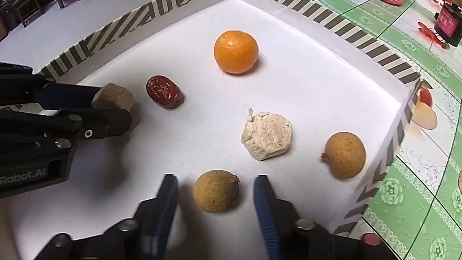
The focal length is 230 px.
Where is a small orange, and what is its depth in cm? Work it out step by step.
Position in the image: (236, 49)
Edge pixels: (213, 52), (258, 52)
Size in pixels = 258 - 213 = 45 px
True size ≈ 3.3 cm
Distance from the camera = focal length * true size / size in pixels = 230 * 3.3 / 45 = 16.9 cm
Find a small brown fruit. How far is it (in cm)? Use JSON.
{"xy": [343, 153], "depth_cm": 11.7}
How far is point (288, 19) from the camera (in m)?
0.212
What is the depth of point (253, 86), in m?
0.175
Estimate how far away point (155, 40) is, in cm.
21.3
